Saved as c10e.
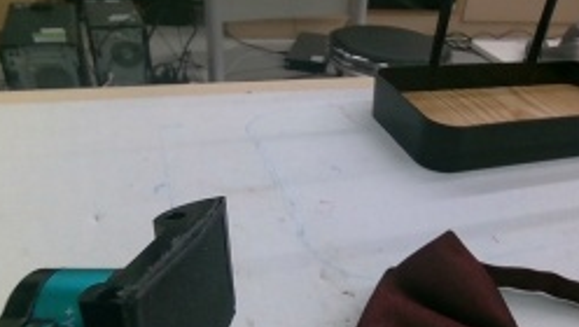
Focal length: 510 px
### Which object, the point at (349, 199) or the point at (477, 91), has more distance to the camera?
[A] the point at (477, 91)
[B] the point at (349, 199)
A

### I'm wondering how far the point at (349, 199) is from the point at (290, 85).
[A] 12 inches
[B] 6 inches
B

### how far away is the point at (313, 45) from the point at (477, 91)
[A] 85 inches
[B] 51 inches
A

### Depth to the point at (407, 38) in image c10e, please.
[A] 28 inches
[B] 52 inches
B

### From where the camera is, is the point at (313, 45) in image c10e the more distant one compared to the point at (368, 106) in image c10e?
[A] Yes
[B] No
A

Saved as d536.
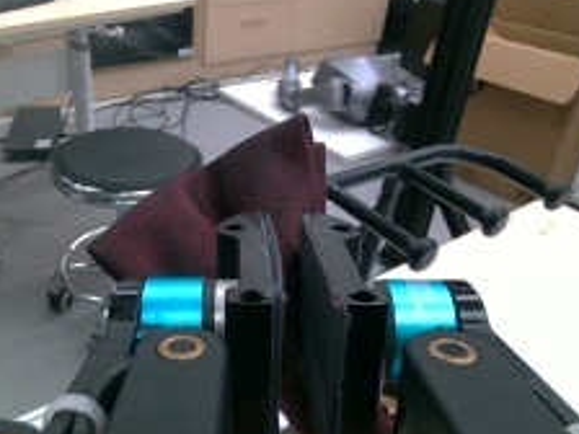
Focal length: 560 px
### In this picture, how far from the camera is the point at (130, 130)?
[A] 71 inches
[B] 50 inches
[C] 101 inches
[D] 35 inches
B

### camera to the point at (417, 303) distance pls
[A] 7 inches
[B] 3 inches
B

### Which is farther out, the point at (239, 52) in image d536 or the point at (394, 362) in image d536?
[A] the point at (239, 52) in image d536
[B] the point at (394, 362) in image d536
A

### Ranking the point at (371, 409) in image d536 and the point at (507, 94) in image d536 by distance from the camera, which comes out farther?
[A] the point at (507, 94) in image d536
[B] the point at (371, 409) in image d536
A

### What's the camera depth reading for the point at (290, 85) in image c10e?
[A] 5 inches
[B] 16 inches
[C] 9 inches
B

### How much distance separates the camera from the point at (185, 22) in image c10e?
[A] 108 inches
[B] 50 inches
A

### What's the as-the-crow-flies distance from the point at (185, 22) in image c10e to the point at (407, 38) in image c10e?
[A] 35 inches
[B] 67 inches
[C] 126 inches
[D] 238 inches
B

